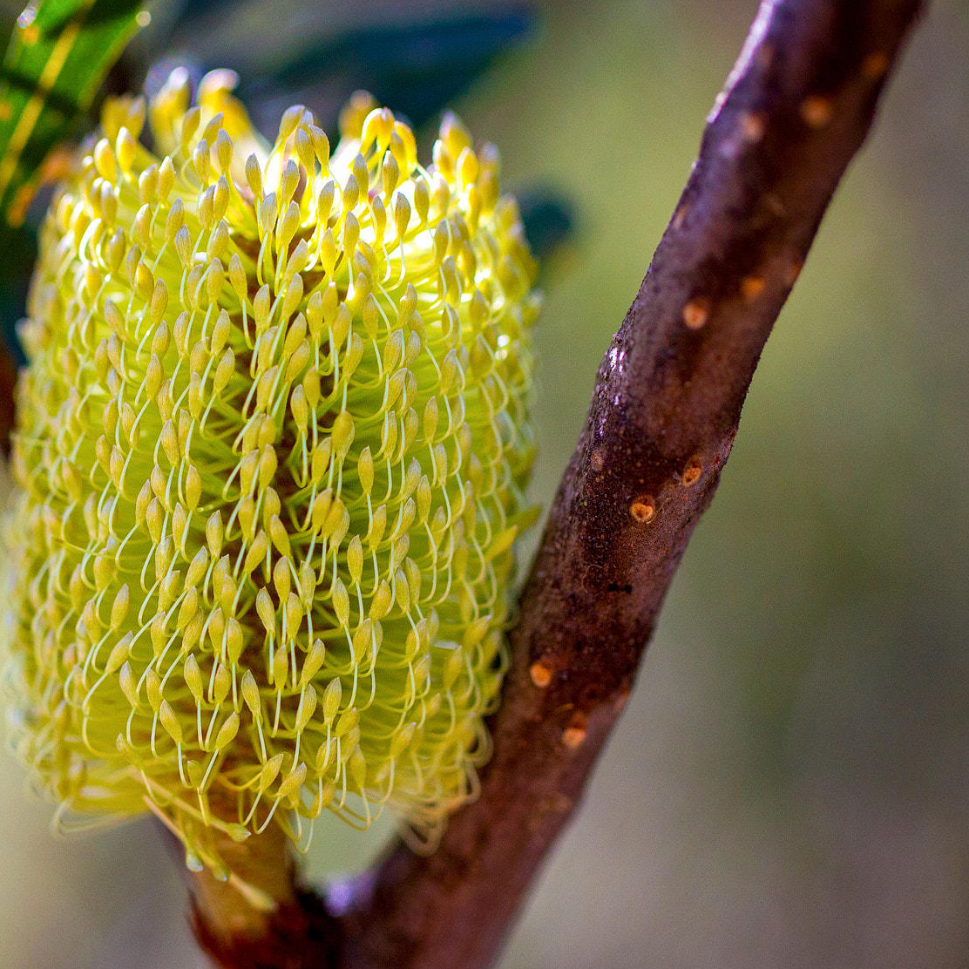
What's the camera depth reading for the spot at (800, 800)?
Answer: About 31.6cm from the camera.
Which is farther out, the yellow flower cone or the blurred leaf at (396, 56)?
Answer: The farther one is the blurred leaf.
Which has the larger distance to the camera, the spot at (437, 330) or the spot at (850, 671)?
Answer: The spot at (850, 671) is farther.
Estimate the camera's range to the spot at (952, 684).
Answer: Depth: 29.1cm.
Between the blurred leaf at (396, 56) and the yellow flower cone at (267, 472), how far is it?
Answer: Estimated: 10.1cm.
